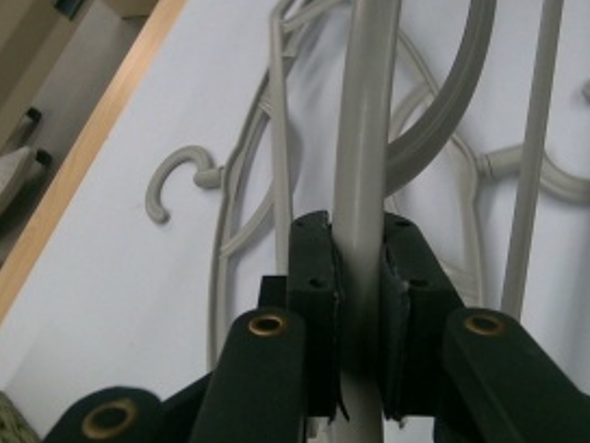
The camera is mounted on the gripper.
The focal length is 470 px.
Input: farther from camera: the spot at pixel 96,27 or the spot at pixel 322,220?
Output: Farther: the spot at pixel 96,27
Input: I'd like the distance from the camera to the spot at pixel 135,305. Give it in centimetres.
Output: It's about 32.6 cm away.
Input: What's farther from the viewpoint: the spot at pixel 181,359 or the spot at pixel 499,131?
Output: The farther one is the spot at pixel 181,359.
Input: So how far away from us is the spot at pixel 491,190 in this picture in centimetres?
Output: Maybe 22.9 cm.
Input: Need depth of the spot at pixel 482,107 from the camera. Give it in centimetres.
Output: I'd say 25.0 cm.
